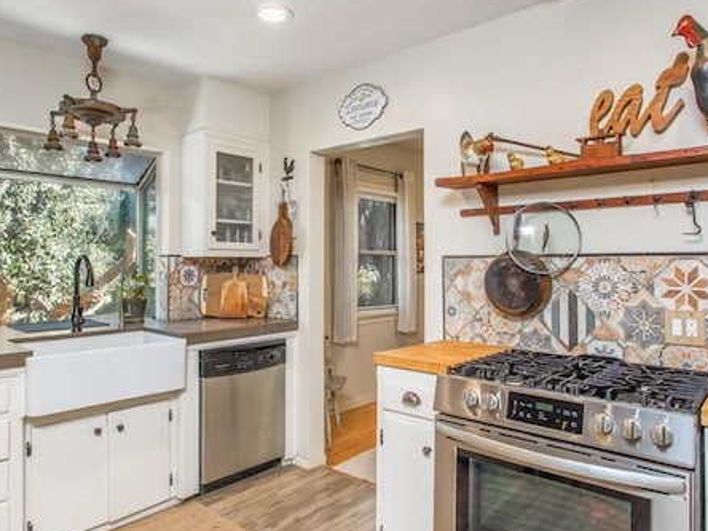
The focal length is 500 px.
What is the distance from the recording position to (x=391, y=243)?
5.18 m

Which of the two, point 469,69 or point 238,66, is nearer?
point 469,69

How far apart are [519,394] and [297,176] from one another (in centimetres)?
222

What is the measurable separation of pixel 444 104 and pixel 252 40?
106 centimetres

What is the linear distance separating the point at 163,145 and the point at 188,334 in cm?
133

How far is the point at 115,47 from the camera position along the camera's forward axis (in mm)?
2753

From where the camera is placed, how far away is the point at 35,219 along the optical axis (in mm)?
3145

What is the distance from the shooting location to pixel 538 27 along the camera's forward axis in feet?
7.63

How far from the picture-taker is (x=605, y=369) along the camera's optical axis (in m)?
1.85

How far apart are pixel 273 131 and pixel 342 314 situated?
1.76 metres

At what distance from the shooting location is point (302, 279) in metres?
3.35

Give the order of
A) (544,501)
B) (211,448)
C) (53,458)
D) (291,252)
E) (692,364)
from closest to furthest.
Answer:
(544,501) < (692,364) < (53,458) < (211,448) < (291,252)

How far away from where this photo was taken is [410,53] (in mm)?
2785

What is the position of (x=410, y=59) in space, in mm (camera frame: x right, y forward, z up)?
(306, 2788, 1116)

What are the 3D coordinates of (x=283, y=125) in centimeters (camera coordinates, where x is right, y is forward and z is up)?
(-49, 348, 96)

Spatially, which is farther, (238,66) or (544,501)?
(238,66)

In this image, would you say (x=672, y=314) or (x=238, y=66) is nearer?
(x=672, y=314)

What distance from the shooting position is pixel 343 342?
456 centimetres

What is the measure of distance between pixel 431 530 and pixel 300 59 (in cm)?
251

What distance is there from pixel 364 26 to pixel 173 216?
1.74 meters

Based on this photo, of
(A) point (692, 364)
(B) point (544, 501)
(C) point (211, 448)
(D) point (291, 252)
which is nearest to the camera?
(B) point (544, 501)

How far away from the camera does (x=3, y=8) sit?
7.63 ft

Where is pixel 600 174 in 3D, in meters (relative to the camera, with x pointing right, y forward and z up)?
(1.02, 2.12, 0.38)
